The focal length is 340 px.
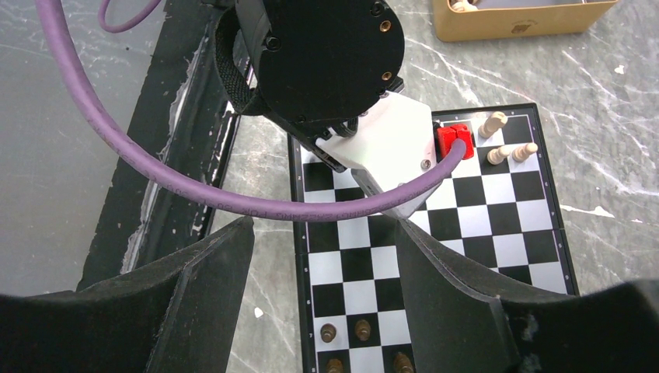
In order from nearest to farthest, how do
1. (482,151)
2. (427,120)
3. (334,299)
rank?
1. (427,120)
2. (334,299)
3. (482,151)

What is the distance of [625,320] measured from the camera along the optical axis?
3.5cm

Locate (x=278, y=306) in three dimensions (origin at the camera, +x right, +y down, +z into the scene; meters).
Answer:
(-0.060, 0.128, 0.353)

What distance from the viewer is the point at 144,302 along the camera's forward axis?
0.066 metres

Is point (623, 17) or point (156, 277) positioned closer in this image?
point (156, 277)

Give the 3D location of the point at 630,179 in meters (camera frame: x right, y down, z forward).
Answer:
(0.329, -0.006, 0.372)

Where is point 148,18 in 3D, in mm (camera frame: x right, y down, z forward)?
(-238, -213, 426)

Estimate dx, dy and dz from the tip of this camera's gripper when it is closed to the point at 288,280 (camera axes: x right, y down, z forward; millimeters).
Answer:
(-44, 83, 209)

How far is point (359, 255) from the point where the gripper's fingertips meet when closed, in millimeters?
206

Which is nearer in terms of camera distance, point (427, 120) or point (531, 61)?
point (427, 120)

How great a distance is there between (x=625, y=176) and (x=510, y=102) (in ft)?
0.486

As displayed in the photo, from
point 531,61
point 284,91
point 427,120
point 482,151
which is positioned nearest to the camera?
point 284,91

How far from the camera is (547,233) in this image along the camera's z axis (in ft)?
1.136

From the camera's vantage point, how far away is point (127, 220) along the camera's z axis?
371 mm

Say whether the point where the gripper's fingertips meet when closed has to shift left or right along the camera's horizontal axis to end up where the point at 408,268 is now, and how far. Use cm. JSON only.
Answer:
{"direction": "right", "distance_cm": 3.2}

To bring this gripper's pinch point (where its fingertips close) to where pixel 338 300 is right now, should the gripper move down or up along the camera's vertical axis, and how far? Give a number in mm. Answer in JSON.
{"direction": "down", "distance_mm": 97}

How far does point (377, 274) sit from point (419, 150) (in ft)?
0.635

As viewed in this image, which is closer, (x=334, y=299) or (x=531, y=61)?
(x=334, y=299)

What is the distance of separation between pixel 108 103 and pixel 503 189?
0.465 metres

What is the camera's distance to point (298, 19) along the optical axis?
10.4 centimetres

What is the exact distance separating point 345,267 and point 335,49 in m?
0.264

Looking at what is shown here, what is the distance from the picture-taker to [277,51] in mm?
109

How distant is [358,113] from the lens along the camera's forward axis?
140mm

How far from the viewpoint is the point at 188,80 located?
0.405 meters

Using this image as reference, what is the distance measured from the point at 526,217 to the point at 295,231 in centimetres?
24.2

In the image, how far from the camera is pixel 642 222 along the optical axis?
1.187 feet

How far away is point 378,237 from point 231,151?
0.635 ft
